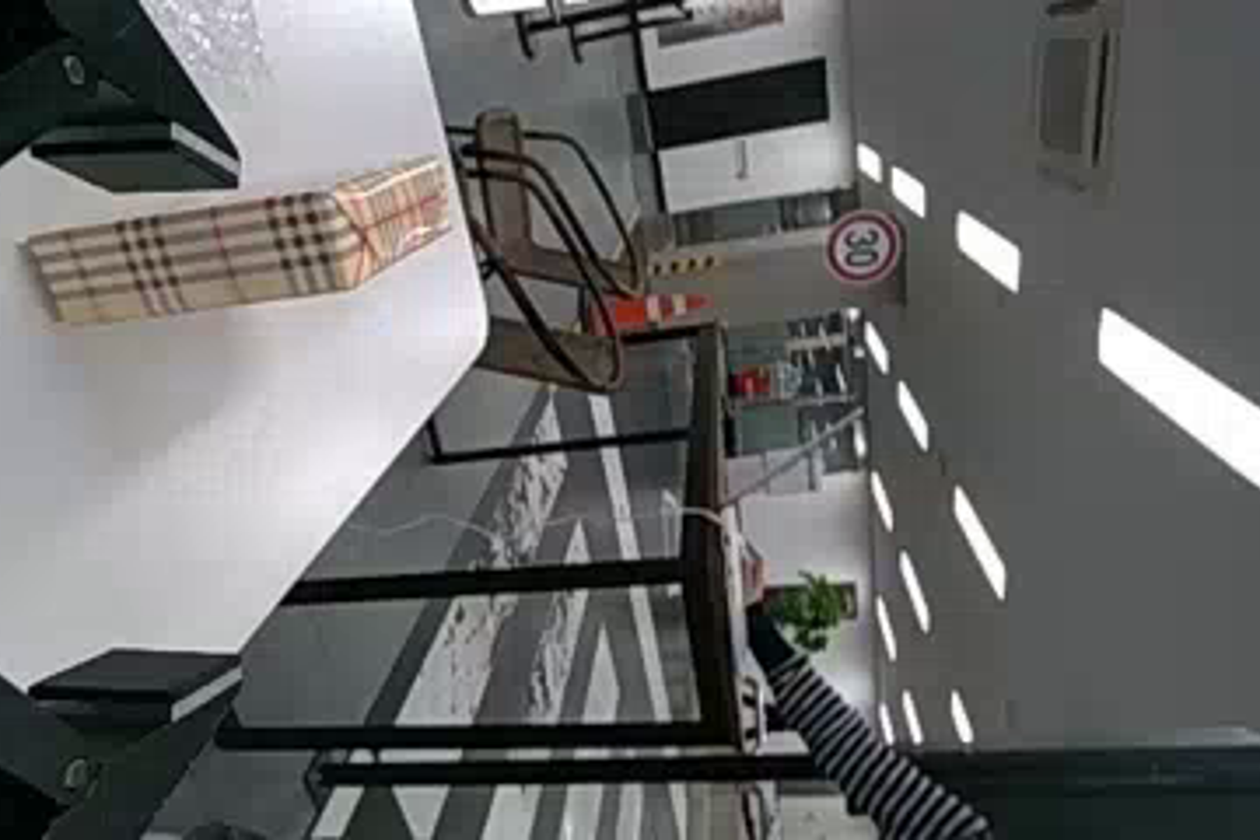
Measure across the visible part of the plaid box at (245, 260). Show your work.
True size ≈ 2.9 cm
Endpoints: (234, 203), (254, 303)
Size in the image = √((254 - 234)² + (303 - 203)²) = 102 px
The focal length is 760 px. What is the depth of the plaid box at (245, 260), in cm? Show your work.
Depth = focal length · true size / size in the image = 760 · 2.9 / 102 = 21.6 cm
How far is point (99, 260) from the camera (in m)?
0.230
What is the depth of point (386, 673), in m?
2.106
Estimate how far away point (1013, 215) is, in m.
4.583
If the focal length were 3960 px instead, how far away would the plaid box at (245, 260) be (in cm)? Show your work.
Depth = focal length · true size / size in the image = 3960 · 2.9 / 102 = 112.6 cm
